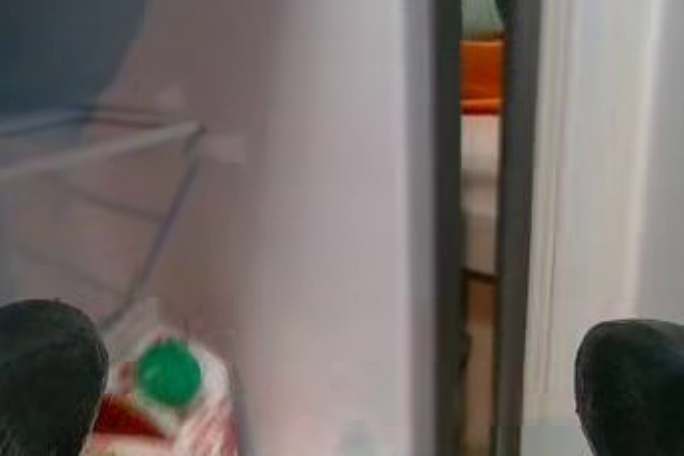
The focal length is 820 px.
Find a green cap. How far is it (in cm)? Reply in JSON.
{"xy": [167, 366], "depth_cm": 35.7}
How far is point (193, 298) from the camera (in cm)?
38.4
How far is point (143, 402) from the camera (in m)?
0.347
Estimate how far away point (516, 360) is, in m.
0.285
